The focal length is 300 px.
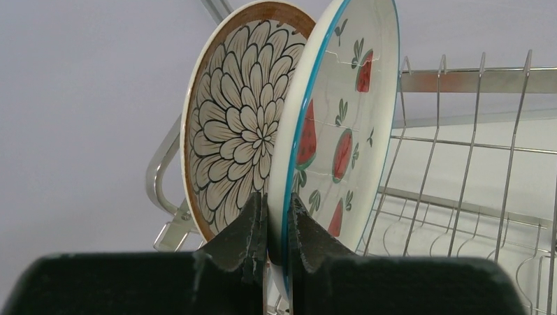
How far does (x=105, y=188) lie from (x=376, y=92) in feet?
1.098

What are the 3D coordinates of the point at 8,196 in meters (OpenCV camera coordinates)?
(-0.268, 0.039, 0.301)

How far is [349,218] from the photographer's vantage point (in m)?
0.261

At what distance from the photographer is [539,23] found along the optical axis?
1.459 ft

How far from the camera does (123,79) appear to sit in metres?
0.397

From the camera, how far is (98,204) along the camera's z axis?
369mm

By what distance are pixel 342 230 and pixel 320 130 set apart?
0.110 metres

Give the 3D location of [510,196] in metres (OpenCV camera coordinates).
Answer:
(0.405, 0.068, 0.516)

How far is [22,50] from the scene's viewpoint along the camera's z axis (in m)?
0.312

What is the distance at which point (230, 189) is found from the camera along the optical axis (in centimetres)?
21.3

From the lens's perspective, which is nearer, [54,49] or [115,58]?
[54,49]

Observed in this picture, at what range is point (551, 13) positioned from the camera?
429mm

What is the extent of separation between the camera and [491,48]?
0.498 meters

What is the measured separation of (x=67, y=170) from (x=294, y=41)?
11.43 inches

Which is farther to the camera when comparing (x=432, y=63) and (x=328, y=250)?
(x=432, y=63)

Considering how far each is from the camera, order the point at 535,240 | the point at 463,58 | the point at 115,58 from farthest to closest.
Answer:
1. the point at 463,58
2. the point at 535,240
3. the point at 115,58

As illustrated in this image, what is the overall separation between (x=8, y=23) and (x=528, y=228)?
73.9 cm
